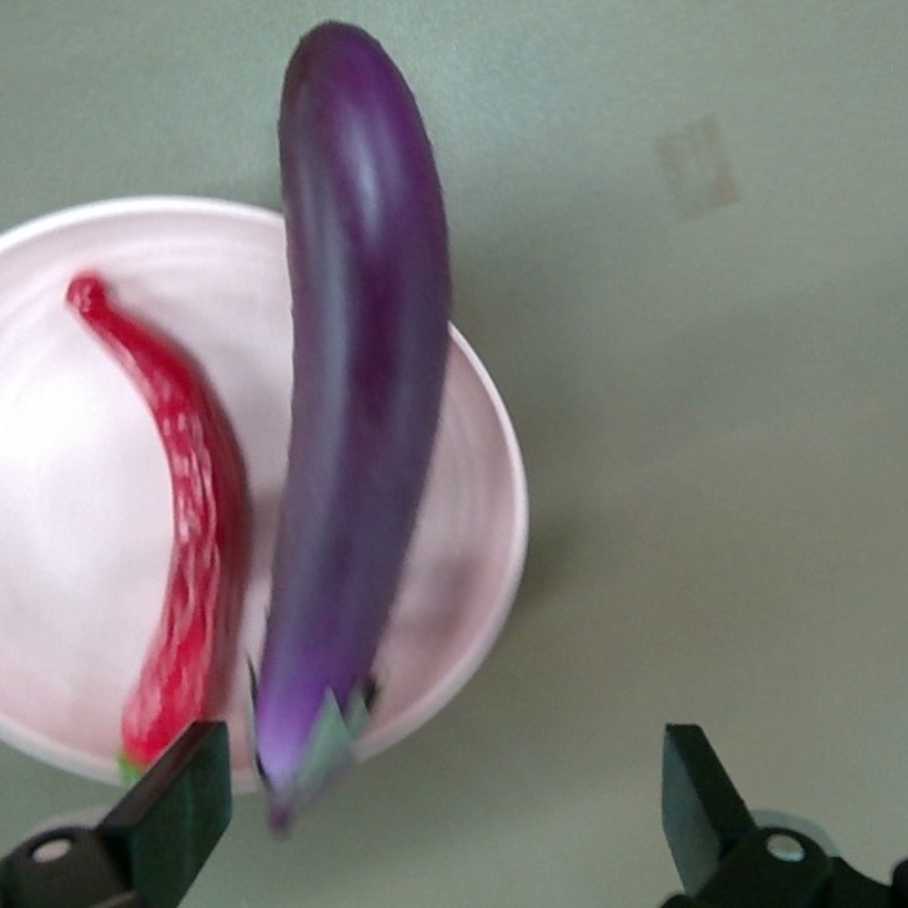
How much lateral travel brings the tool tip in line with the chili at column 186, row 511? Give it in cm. Something like 8.8 cm left.
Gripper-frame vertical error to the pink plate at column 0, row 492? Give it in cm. Move 4.6 cm up.
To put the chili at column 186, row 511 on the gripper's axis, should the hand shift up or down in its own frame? For pointing at the chili at column 186, row 511, the required vertical shift in the end effector's frame is up.
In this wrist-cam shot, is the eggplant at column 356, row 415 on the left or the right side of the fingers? I'm going with left.
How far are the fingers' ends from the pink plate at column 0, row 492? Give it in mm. Close to 174 mm.
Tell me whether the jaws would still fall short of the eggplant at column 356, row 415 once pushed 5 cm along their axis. no
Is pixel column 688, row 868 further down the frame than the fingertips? Yes.
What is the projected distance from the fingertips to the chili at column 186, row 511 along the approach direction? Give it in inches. Something like 2.8 in.
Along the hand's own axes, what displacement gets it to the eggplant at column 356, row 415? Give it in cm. Shift 2.5 cm left, 7.2 cm up and 2.8 cm forward.
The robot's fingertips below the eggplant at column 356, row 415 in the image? Yes.
